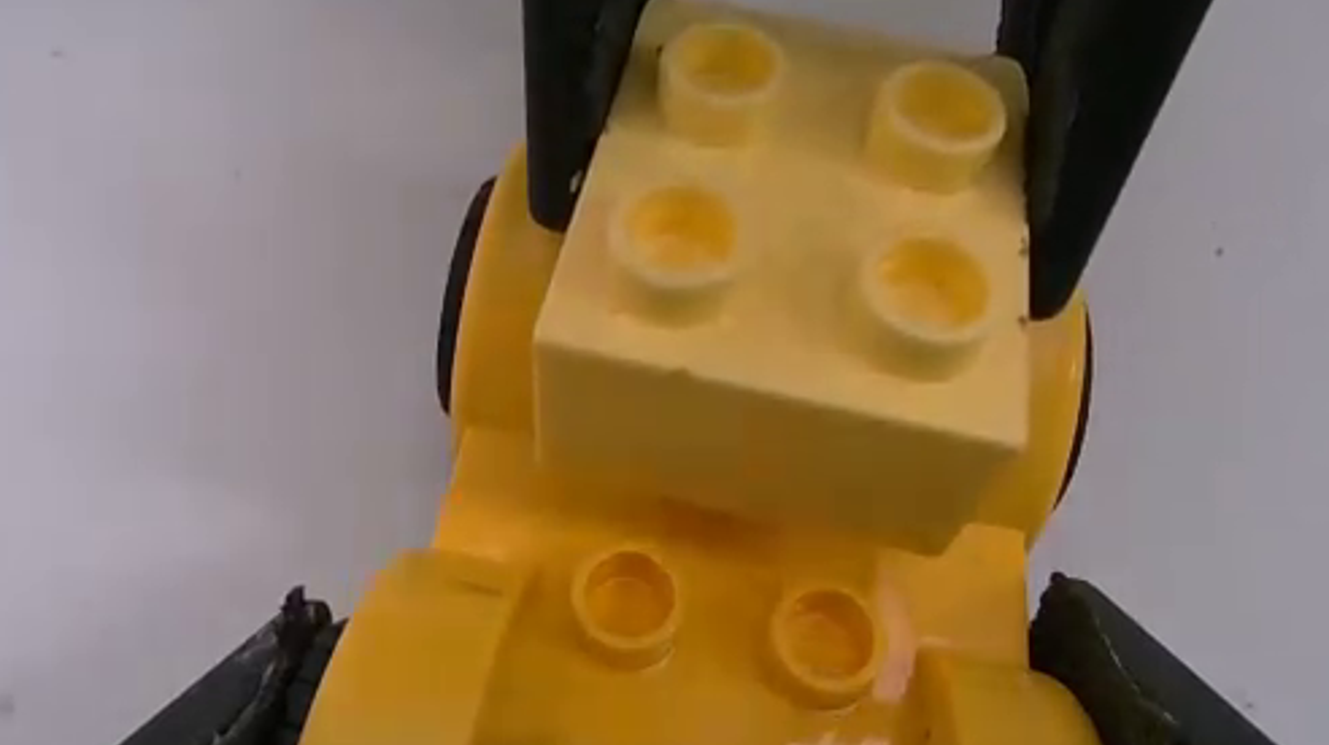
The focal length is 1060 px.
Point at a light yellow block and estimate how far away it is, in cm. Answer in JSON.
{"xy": [784, 319], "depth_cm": 7.4}
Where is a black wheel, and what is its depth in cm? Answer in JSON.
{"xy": [455, 300], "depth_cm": 10.5}
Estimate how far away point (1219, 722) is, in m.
0.069
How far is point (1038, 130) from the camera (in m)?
0.078
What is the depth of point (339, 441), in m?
0.116
